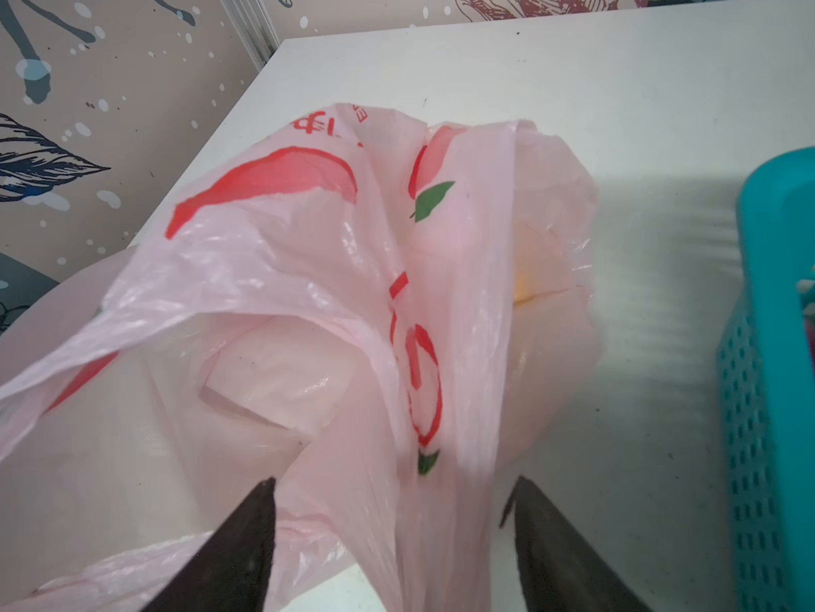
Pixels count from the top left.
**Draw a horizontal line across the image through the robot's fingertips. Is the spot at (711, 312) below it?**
no

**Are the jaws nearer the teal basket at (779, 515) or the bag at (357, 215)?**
the bag

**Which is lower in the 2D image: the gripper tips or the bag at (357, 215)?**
the gripper tips

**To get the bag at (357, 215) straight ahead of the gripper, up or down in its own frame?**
up

